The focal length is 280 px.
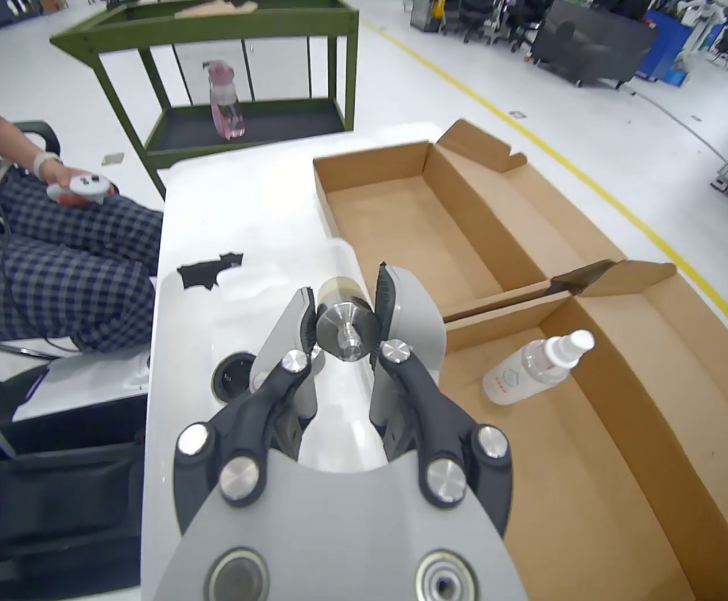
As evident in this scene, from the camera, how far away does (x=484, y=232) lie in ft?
1.296

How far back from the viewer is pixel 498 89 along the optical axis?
2.275m

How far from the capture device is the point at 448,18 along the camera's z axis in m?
3.040

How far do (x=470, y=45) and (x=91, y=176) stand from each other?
4.093 m

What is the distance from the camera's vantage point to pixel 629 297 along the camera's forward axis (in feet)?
1.178

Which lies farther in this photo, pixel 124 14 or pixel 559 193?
pixel 124 14

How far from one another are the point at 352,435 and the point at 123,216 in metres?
0.624

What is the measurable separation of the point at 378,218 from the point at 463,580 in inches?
17.43

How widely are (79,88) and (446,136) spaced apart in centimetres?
315.4

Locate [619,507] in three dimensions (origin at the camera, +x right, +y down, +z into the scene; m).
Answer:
(0.251, 0.203, 0.255)

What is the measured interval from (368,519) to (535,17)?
4.671 metres

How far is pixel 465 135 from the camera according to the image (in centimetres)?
46.9

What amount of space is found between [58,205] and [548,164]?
2.241m

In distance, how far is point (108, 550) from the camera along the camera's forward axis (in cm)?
44.6

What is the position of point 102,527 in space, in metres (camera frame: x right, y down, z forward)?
(-0.474, 0.416, 0.451)

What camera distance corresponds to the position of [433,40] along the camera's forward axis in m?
2.964

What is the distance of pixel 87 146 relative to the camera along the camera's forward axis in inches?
57.35

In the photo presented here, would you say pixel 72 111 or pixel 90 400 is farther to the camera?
pixel 72 111

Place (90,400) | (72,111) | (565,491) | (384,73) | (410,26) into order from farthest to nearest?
1. (410,26)
2. (384,73)
3. (72,111)
4. (90,400)
5. (565,491)

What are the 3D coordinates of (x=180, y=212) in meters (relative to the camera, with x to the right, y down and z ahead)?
(-0.319, -0.151, 0.453)

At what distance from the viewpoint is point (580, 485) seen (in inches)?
10.48

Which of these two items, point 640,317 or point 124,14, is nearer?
point 640,317

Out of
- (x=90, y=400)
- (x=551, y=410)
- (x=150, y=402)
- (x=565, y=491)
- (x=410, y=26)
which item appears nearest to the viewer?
(x=150, y=402)
